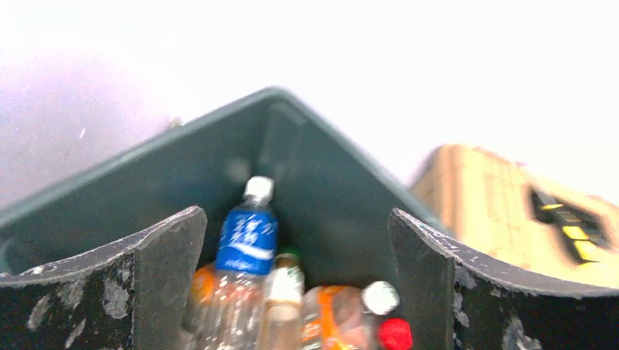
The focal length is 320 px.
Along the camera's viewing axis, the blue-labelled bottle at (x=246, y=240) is 35.1 centimetres out.
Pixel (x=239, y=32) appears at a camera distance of 50.1 centimetres.
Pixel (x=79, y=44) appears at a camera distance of 33.1 centimetres.
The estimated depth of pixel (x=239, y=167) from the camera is 35.4 centimetres.
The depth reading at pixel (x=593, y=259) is 45.5 centimetres.
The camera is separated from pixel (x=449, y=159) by 55.1 centimetres.
